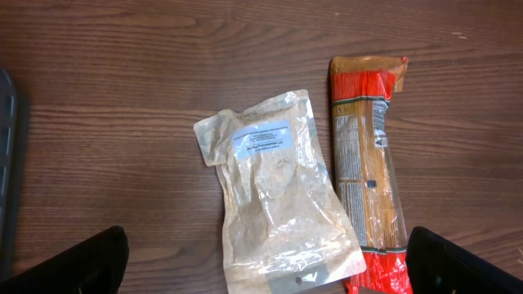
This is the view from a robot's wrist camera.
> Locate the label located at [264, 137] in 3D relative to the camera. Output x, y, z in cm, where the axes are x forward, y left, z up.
(30.7, -0.2, 1.2)
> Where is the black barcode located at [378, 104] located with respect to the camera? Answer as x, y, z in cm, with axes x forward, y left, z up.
(31.0, -13.6, 5.0)
